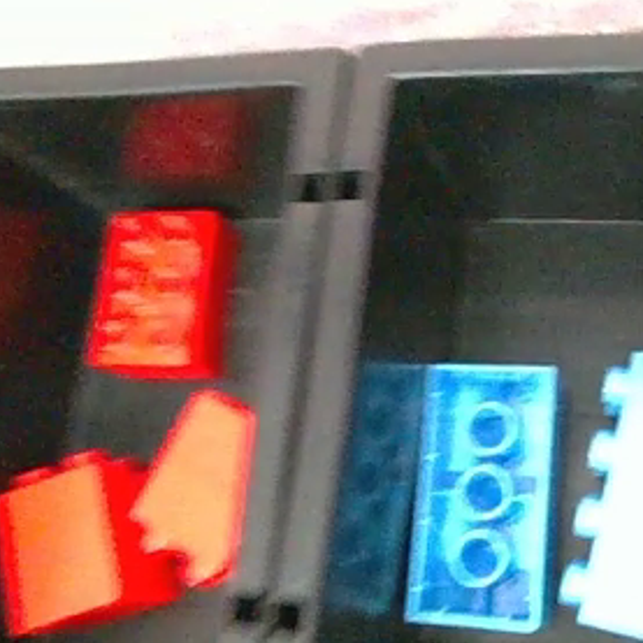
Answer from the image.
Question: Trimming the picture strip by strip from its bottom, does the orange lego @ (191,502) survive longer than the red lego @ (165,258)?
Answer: no

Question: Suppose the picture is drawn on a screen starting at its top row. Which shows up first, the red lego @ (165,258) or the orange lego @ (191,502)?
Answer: the red lego

